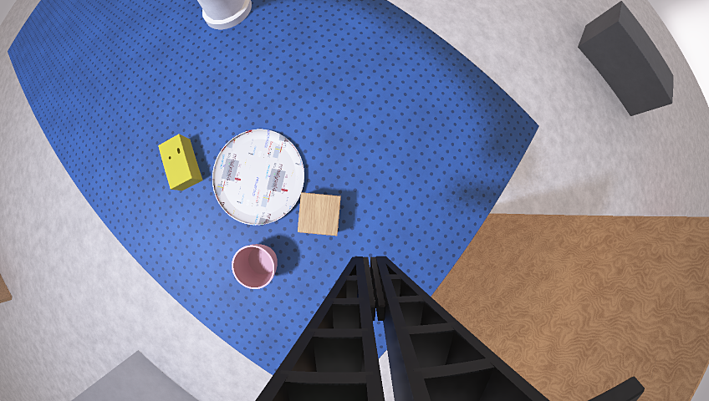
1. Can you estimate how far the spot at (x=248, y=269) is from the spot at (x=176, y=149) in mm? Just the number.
205
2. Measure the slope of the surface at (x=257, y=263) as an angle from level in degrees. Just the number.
0
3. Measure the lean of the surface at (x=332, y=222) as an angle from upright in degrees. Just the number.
90
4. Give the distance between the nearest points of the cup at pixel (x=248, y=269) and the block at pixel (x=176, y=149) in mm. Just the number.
125
